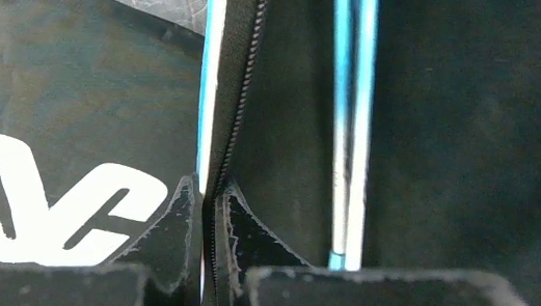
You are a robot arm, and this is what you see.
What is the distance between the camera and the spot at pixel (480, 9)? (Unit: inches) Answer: 8in
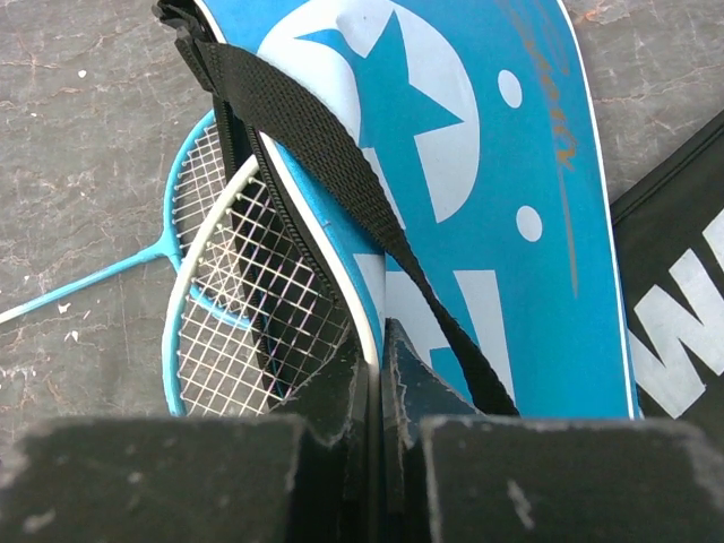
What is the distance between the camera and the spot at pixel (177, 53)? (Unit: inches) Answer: 16in
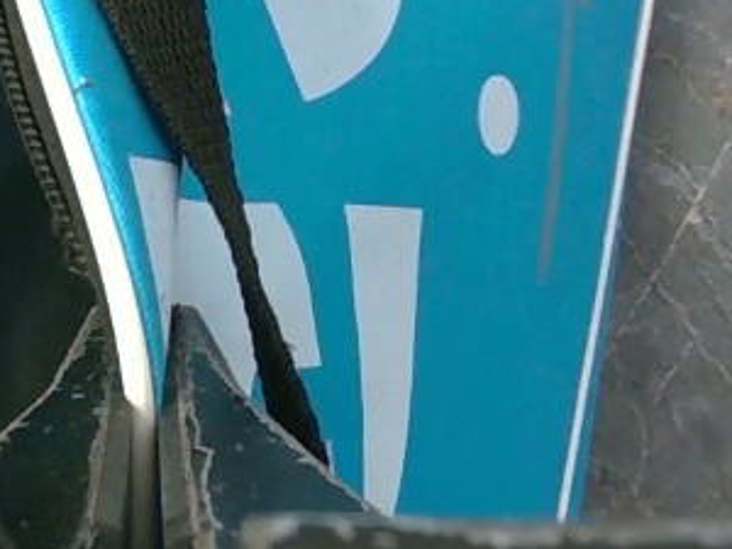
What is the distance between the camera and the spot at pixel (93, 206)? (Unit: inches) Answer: 4in
